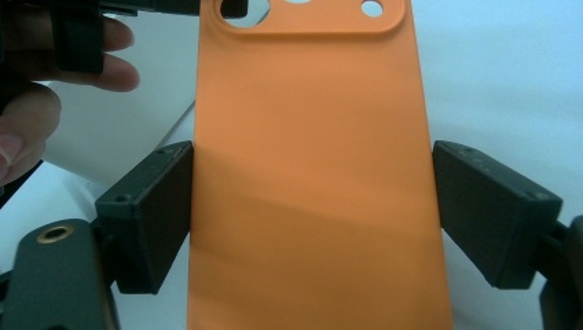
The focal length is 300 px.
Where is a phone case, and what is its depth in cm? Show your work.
Location: (316, 249)
Edge pixels: (194, 165), (431, 165)
Size in the image = 431 - 194 = 237 px
Physical size ~ 6.7 cm
Distance from the camera = focal length * physical size / size in the image = 300 * 6.7 / 237 = 8.5 cm
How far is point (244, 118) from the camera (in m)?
0.087
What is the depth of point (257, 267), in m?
0.079
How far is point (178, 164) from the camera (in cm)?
7.5
